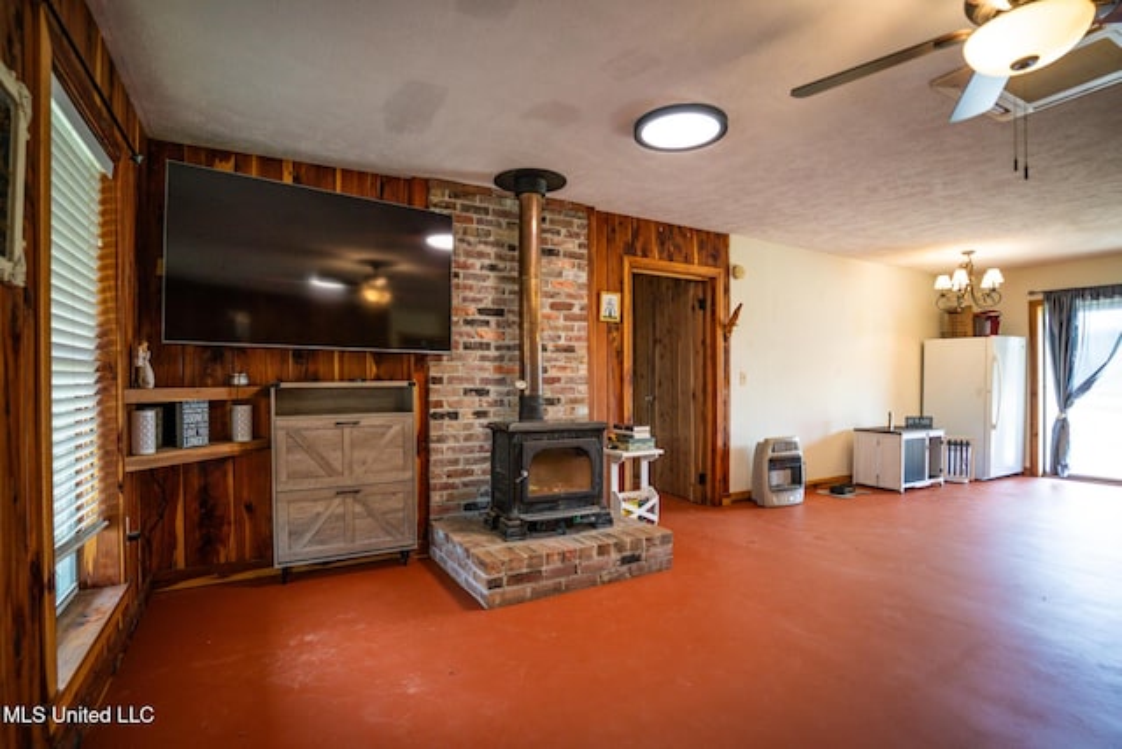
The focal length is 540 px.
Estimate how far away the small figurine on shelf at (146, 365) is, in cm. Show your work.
Edge pixels: (141, 341), (147, 389)
Real size ≈ 22.6 cm
Size in the image = √((147 − 141)² + (389 − 341)²) = 48 px
Depth = focal length × real size ÷ size in the image = 540 × 22.6 ÷ 48 = 254.2 cm
